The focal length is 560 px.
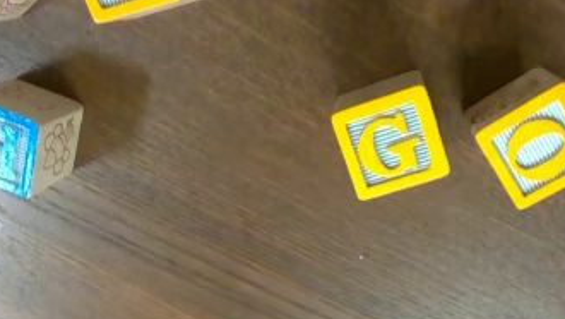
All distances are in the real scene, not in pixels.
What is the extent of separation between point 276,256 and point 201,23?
0.308 ft

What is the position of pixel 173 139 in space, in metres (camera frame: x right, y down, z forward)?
(-0.042, -0.007, 0.219)

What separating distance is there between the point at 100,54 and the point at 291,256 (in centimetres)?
10.6

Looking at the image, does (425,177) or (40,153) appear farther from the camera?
(40,153)

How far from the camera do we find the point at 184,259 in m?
0.235

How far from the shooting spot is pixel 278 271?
0.229m

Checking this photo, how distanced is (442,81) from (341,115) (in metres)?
0.045

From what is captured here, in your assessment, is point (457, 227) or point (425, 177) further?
point (457, 227)

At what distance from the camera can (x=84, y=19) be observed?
212mm

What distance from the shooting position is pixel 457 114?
0.643 ft

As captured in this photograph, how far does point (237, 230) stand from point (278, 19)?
0.274ft

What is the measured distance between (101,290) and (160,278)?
2.9cm

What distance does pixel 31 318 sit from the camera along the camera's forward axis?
10.20 inches

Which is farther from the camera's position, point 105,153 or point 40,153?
point 105,153

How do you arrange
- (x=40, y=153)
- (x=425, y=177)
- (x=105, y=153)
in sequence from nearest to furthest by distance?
1. (x=425, y=177)
2. (x=40, y=153)
3. (x=105, y=153)

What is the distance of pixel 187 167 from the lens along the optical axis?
22.2 cm

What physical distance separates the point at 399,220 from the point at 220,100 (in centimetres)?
8.2

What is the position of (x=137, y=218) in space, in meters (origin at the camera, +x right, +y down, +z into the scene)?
(-0.059, 0.025, 0.233)

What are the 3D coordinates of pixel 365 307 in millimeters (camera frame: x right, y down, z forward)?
(35, 62, 227)

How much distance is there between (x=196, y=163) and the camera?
22.1 centimetres

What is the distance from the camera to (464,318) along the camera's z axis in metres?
0.220

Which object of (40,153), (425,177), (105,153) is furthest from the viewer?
(105,153)

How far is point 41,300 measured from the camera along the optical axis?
255 millimetres
